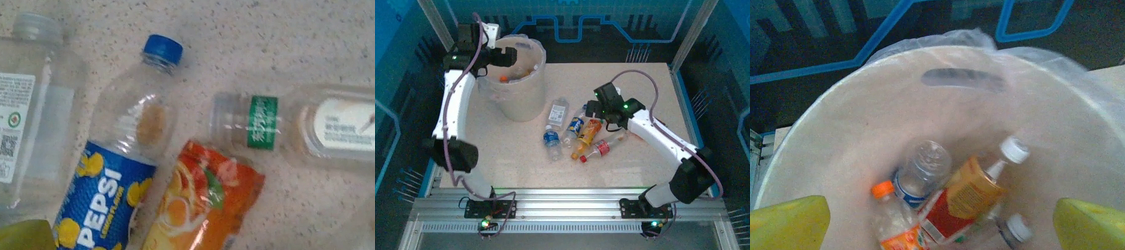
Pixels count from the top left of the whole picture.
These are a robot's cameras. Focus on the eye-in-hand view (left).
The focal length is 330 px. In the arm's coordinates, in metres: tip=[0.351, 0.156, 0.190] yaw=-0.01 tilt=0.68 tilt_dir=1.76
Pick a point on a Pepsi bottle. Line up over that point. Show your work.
Pepsi bottle: at (112, 194)
Where the gripper would land: (244, 206)
Gap right in the picture ≈ -0.089 m
Gap up in the picture ≈ 0.007 m
Picture right, in the arm's axes = (cos(yaw), sin(yaw)) = (cos(-0.01), sin(-0.01)) = (1.000, -0.010)
Picture up, in the arm's axes = (-sin(yaw), cos(yaw)) = (0.010, 1.000)
Move = gap right × picture right + gap up × picture up = -0.089 × (1.000, -0.010) + 0.007 × (0.010, 1.000) = (-0.089, 0.008) m
Target = tip + move = (0.351, 0.156) + (-0.089, 0.008) = (0.262, 0.164) m
Distance to move = √((-0.089)² + 0.008²) = 0.089 m
Lined up already (within 0.02 m)? 0.089 ≥ 0.02, so no
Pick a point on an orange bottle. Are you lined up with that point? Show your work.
Orange bottle: at (191, 237)
Where the gripper would land: (244, 206)
Gap right in the picture ≈ -0.033 m
Gap up in the picture ≈ -0.019 m
Picture right, in the arm's axes = (cos(yaw), sin(yaw)) = (cos(-0.01), sin(-0.01)) = (1.000, -0.010)
Picture up, in the arm's axes = (-sin(yaw), cos(yaw)) = (0.010, 1.000)
Move = gap right × picture right + gap up × picture up = -0.033 × (1.000, -0.010) + (-0.019) × (0.010, 1.000) = (-0.033, -0.019) m
Target = tip + move = (0.351, 0.156) + (-0.033, -0.019) = (0.318, 0.137) m
Distance to move = √((-0.033)² + (-0.019)²) = 0.038 m
Lined up (within 0.02 m)? 0.038 ≥ 0.02, so no
